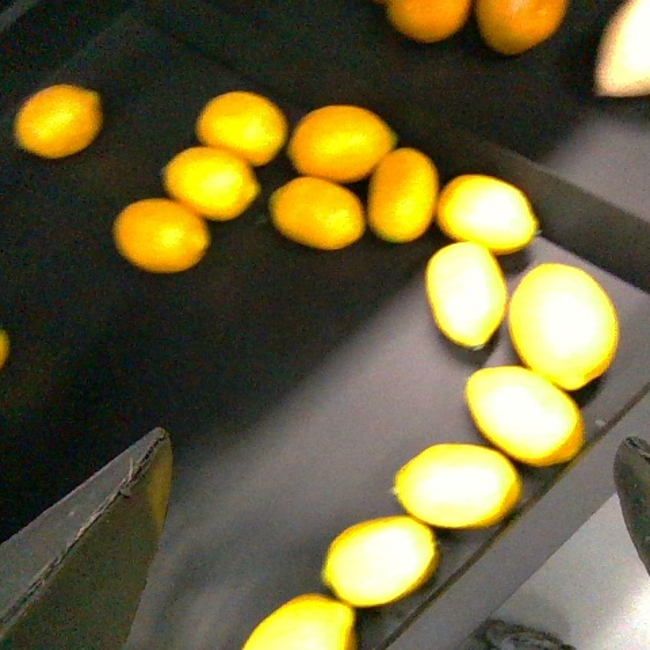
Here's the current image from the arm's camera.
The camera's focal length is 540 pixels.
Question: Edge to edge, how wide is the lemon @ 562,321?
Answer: ~8.3 cm

